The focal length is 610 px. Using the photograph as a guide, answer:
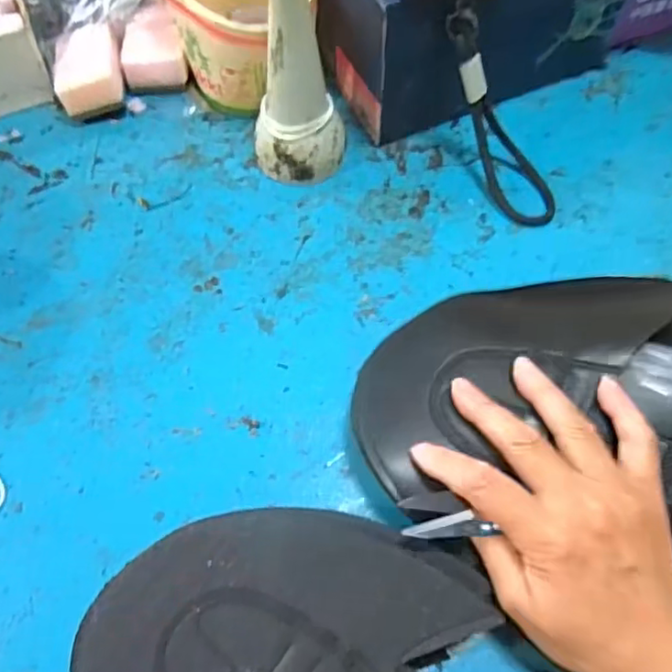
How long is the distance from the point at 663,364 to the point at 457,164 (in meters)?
0.235

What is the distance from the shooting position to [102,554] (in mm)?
343

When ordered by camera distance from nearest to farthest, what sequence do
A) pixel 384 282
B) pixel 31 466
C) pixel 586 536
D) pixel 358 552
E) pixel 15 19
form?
pixel 586 536
pixel 358 552
pixel 31 466
pixel 384 282
pixel 15 19

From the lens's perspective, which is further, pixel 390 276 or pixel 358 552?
pixel 390 276

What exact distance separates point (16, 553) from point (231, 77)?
0.368 m

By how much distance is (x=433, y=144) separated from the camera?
1.642 ft

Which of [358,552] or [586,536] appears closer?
[586,536]

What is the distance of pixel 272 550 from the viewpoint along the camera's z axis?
29.8 centimetres

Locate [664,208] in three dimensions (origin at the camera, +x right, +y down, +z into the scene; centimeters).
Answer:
(24.0, -9.1, 46.3)

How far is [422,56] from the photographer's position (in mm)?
446

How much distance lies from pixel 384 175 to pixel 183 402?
0.763ft

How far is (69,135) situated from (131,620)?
39.8cm

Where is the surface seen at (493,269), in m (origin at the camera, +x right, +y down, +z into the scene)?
(0.111, -0.045, 0.440)

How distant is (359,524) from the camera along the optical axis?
30.1 cm

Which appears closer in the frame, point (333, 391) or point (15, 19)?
point (333, 391)

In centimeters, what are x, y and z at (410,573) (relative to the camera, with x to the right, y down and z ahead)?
(3.6, 11.5, 28.6)

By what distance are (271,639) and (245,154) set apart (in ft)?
1.200

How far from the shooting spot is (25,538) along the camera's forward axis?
1.142 ft

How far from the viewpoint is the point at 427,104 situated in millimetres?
475

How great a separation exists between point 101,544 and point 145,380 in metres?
0.106

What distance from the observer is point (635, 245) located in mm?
446

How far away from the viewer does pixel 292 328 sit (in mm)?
418

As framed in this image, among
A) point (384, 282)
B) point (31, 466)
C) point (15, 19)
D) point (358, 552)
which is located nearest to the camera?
point (358, 552)
